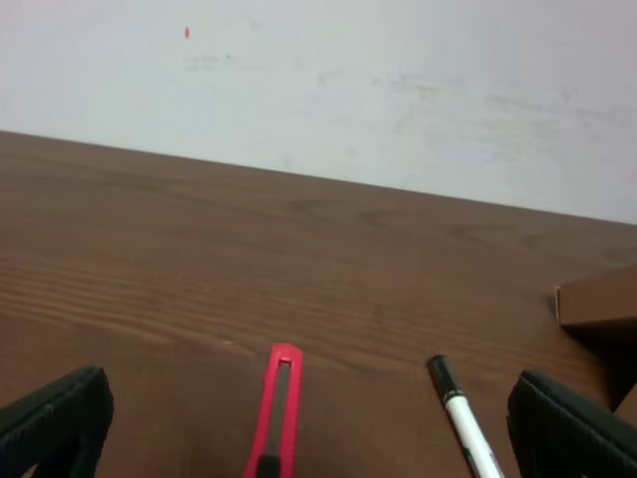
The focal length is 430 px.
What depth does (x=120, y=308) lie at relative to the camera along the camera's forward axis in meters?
0.345

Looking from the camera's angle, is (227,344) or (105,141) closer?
(227,344)

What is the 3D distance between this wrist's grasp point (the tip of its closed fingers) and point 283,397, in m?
0.210

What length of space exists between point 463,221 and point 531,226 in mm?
96

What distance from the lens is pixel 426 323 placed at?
0.382 metres

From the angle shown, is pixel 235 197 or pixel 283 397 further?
pixel 235 197

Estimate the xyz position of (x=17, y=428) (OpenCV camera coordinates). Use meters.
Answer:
(-0.049, 0.031, 0.069)

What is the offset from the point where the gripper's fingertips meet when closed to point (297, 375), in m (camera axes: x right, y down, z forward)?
(-0.011, 0.063, 0.211)

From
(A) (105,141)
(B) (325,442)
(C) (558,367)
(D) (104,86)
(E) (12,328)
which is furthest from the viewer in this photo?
(A) (105,141)

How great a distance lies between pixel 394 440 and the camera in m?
0.278

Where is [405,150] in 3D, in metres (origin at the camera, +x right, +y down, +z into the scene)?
(0.120, -0.122, 0.602)

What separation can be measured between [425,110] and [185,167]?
33.6cm

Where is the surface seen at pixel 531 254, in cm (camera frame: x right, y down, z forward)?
(25.2, 1.8, 51.6)

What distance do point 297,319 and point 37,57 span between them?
20.72 inches

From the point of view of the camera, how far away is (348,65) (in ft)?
1.811

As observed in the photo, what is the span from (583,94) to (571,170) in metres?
0.102

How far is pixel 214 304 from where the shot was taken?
366mm

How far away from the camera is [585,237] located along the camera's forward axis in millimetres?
575

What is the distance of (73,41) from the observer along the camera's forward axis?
1.838 ft

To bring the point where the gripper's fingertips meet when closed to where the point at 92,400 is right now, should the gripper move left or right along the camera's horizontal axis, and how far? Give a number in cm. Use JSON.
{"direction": "left", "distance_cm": 4.7}

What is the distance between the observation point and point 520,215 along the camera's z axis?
1.989 ft

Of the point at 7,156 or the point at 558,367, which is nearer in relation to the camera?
the point at 558,367

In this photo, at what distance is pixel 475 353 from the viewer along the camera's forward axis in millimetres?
357

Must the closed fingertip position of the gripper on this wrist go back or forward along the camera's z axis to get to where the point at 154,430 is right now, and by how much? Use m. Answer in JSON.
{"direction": "forward", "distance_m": 0.164}

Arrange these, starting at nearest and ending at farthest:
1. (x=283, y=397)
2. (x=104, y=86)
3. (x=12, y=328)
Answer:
(x=283, y=397) → (x=12, y=328) → (x=104, y=86)

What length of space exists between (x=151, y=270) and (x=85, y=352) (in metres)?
0.107

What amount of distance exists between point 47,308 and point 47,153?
13.53 inches
